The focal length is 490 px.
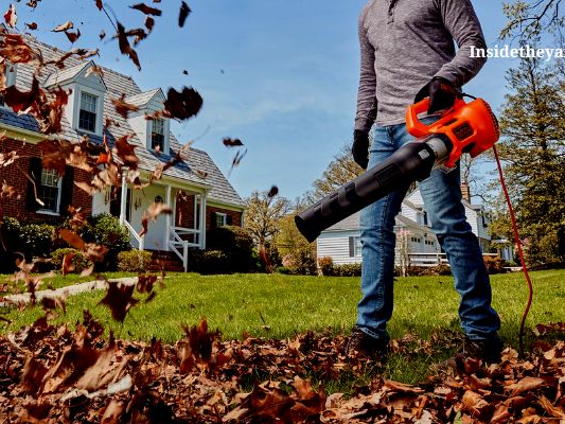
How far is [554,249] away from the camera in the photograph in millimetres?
35021

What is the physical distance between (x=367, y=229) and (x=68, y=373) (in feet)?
6.23

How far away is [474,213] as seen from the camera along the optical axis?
3887 cm

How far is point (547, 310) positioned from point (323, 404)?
4042 millimetres

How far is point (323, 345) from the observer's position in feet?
9.87

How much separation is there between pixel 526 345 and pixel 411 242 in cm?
3352

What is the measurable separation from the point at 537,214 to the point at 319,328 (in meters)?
24.1

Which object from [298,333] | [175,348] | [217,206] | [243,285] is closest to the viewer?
[175,348]

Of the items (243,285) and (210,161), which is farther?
(210,161)

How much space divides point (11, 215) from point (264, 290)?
898 centimetres

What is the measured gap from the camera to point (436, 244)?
130 feet

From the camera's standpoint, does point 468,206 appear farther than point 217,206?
Yes

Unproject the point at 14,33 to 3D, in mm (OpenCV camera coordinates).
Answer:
(-1249, -833, 2190)

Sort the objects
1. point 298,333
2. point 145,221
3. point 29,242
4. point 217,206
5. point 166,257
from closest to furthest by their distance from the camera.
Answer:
point 145,221
point 298,333
point 29,242
point 166,257
point 217,206

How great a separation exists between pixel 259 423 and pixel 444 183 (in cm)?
160

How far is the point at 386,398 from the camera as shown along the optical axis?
1770 millimetres

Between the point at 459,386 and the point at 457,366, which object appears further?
the point at 457,366

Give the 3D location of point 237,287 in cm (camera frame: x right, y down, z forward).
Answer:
(-69, 116, 753)

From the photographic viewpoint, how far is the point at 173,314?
478 centimetres

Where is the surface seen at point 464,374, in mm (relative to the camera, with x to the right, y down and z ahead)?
(748, 675, 2141)

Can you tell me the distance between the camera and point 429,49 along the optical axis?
9.21 feet

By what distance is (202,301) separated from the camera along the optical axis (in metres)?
5.73

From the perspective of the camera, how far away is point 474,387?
1895mm
